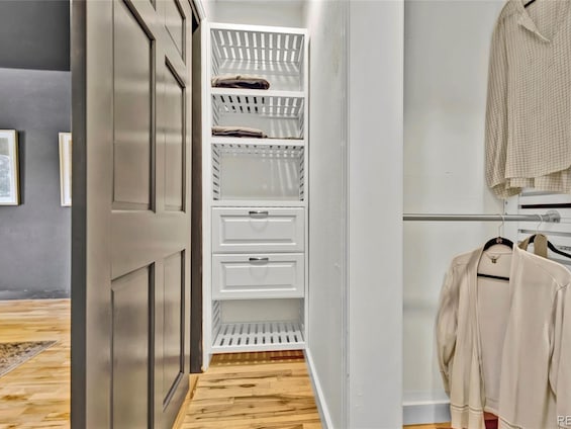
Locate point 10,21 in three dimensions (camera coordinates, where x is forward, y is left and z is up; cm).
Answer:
(251, 223, 157)

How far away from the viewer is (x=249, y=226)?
178 cm

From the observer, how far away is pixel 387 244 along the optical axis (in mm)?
894

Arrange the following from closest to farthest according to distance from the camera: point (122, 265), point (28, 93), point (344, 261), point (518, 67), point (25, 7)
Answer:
point (122, 265) < point (344, 261) < point (518, 67) < point (25, 7) < point (28, 93)

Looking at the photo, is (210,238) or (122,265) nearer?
(122,265)

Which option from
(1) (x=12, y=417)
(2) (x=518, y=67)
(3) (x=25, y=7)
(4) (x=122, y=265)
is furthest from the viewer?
(3) (x=25, y=7)

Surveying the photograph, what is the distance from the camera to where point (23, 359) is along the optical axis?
2.00 m

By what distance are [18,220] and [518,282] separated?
4387 millimetres

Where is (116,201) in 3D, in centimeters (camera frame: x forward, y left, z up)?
(74, 41, 3)

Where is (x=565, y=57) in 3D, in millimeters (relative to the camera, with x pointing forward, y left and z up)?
(946, -941, 528)

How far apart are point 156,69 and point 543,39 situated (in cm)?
135

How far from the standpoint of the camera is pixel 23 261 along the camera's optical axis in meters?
3.31

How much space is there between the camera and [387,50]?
877 mm

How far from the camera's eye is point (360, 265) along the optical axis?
891mm

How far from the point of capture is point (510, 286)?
1.03 m

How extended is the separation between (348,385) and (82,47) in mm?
1084

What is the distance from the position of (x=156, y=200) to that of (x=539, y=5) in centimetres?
153

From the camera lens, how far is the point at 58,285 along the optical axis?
332 centimetres

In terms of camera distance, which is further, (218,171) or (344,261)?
(218,171)

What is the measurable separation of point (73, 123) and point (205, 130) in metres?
1.12

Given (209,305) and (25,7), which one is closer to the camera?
(209,305)

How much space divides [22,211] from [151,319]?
3395 millimetres

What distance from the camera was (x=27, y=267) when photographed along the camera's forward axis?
10.9 feet
